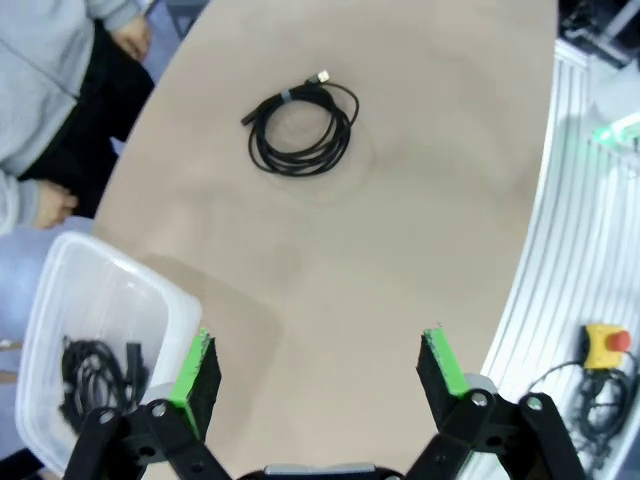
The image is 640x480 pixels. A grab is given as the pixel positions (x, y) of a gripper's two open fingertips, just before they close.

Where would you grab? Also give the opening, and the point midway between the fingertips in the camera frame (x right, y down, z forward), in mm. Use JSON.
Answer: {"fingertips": [[305, 139], [310, 179]], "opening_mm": 56, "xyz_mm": [-14, -111, 449]}

